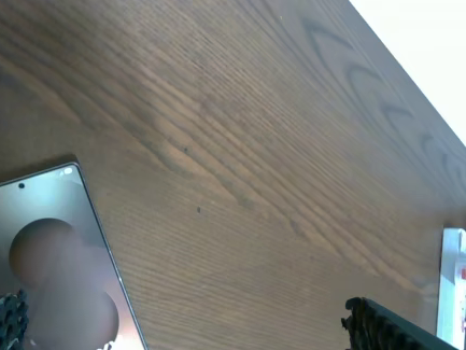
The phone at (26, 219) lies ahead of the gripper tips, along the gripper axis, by 0.116 m.
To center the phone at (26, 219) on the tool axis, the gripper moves 0.104 m to the left and 0.037 m down.
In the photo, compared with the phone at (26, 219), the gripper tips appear lower.
